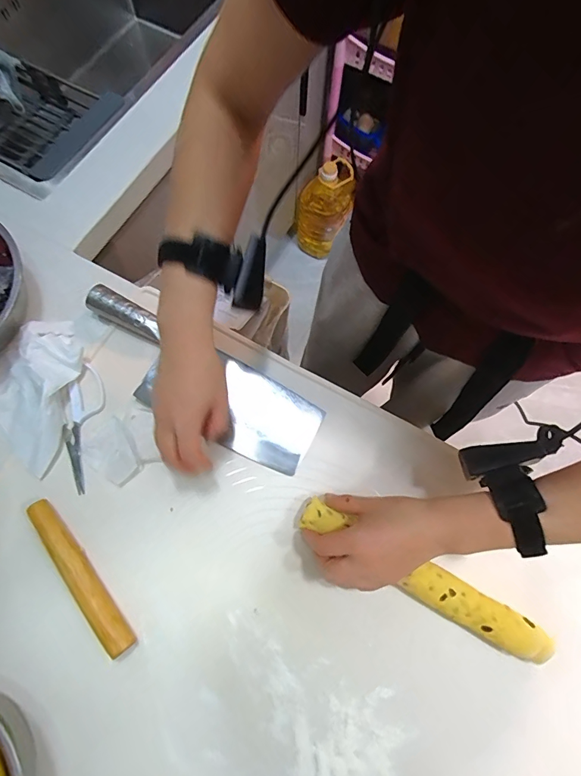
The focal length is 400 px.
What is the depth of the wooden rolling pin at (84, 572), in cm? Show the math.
Endpoints: (33, 502), (126, 651)
Real span: about 18.5 cm
Apparent span = sqrt((126 - 33)^2 + (651 - 502)^2) = 176 px
Distance = focal length * real span / apparent span = 400 * 18.5 / 176 = 42.0 cm
